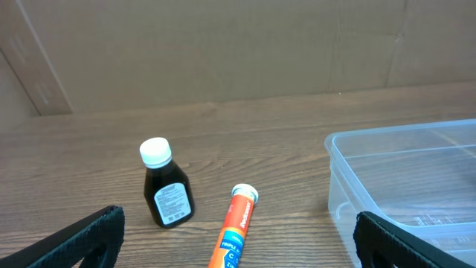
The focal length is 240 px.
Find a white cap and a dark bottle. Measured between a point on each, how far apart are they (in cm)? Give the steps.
White cap: at (156, 152), depth ≈ 25.1 cm
Dark bottle: at (167, 190), depth ≈ 26.7 cm
Offset in the image plane ≈ 4.3 cm
Depth offset = 26.7 - 25.1 = 1.6 cm
Distance = sqrt(offset in the image plane^2 + depth offset^2) = sqrt(4.3^2 + 1.6^2) = 4.6 cm
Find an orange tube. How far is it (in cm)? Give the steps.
Position in the image: (230, 243)
Opposite edges: (223, 224), (246, 231)
Span in the image = sqrt((246 - 223)^2 + (231 - 224)^2) = 24 px
True span ≈ 2.5 cm
Depth = focal length * true span / span in the image = 240 * 2.5 / 24 = 25.0 cm
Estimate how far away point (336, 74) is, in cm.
58.5
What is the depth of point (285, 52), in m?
0.555
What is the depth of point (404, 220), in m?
0.275
